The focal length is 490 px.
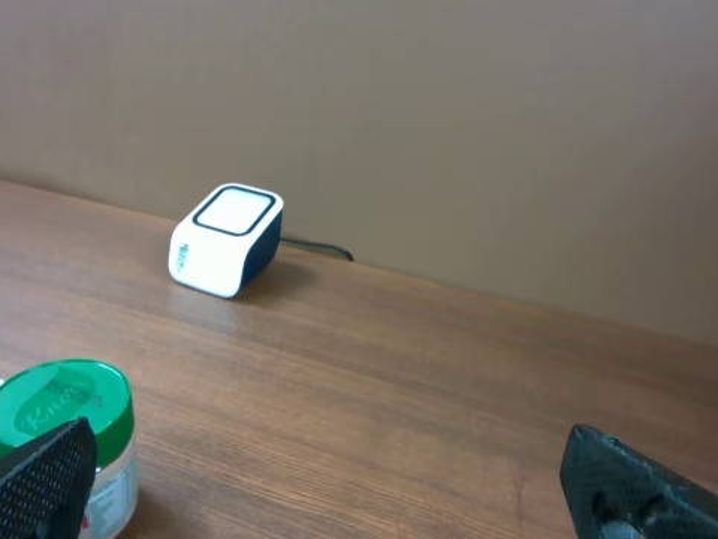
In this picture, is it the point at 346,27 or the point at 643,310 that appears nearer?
the point at 346,27

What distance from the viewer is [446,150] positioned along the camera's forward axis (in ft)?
1.89

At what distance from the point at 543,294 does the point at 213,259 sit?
407mm

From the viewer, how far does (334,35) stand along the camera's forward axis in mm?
549

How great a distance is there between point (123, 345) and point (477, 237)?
0.42m

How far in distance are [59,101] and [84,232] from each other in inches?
8.18

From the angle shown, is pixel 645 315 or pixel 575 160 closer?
pixel 575 160

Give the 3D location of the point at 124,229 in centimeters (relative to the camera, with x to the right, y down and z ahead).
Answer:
(-31.1, -5.3, 62.6)

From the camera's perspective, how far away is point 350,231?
25.39 inches

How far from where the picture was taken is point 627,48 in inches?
19.72

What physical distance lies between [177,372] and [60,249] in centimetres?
27.7

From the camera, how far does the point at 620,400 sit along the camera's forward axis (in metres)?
0.47

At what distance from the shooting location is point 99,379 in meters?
0.25

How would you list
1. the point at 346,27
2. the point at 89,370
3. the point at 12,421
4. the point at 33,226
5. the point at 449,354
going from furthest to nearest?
the point at 33,226
the point at 346,27
the point at 449,354
the point at 89,370
the point at 12,421

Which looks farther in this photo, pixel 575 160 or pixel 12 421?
pixel 575 160

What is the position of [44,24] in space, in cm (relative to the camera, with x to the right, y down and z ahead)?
(-41.6, -32.4, 61.0)

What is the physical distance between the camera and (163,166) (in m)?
0.66

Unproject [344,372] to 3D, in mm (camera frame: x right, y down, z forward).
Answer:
(-13, 92, 435)

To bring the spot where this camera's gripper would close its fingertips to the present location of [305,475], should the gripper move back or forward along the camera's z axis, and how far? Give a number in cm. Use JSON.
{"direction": "forward", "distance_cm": 22.8}

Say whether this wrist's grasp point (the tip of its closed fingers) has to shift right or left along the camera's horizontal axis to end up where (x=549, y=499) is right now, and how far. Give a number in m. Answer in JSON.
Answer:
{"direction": "right", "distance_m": 0.138}

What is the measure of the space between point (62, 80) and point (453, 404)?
0.66 m

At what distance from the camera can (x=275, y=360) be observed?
1.413 ft

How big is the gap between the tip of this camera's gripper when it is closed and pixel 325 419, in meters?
0.29

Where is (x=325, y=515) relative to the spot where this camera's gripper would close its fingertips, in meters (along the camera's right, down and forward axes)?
(-0.015, 0.117, 0.203)

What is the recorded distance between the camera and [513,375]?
477 millimetres

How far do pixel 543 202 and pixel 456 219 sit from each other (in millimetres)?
100

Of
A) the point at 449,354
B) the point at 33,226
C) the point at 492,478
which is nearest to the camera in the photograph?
the point at 492,478
